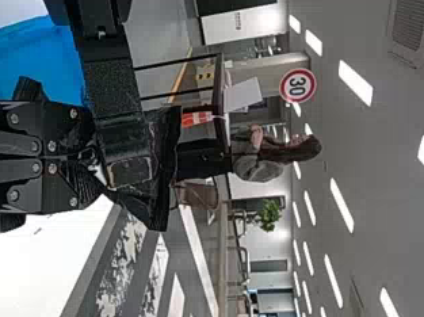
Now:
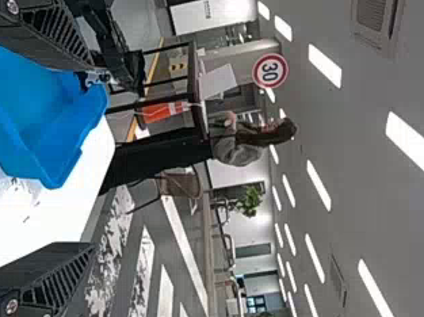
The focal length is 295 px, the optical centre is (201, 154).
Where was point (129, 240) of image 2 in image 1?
[144, 246]
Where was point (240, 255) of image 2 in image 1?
[255, 269]
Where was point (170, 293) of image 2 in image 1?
[180, 303]
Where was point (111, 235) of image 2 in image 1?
[127, 240]
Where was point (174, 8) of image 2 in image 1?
[205, 19]
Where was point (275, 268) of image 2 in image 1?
[291, 287]
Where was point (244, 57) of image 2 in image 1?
[271, 70]
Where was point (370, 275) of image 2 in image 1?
[392, 306]
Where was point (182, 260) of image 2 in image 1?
[195, 270]
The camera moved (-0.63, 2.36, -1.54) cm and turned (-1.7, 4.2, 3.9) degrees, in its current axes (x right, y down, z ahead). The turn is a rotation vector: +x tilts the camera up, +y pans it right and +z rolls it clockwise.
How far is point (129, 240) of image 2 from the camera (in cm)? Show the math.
Match in image 1: (144, 246)
Lens distortion: small
Corrected for the turn = (144, 246) rotated by (1.7, -4.2, -3.9) degrees = (128, 242)
Parallax in y = 242 - 240 = 2 px, too small to triangulate
Depth ~ 275.9 cm
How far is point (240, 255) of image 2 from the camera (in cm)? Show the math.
Match in image 1: (255, 269)
Lens distortion: small
Corrected for the turn = (255, 269) rotated by (1.7, -4.2, -3.9) degrees = (240, 255)
Parallax in x = 240 - 240 = 0 px, too small to triangulate
Depth ~ 828.3 cm
